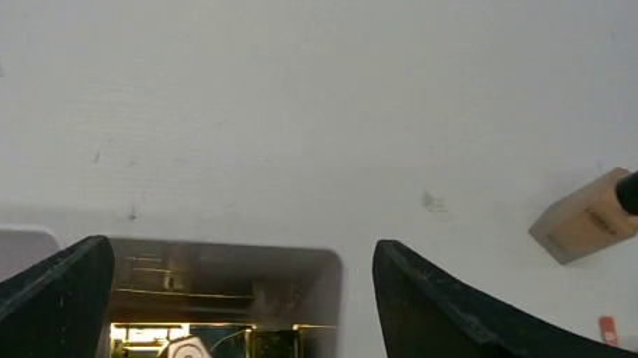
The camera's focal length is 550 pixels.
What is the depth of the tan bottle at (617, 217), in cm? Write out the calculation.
True size ≈ 3.6 cm
Opposite edges: (596, 180), (629, 237)
Size in pixels = √((629 − 596)² + (237 − 180)²) = 66 px
Distance from the camera = focal length × true size / size in pixels = 550 × 3.6 / 66 = 30.0 cm
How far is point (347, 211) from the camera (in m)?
0.35
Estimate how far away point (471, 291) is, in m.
0.10
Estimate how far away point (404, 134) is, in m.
0.38
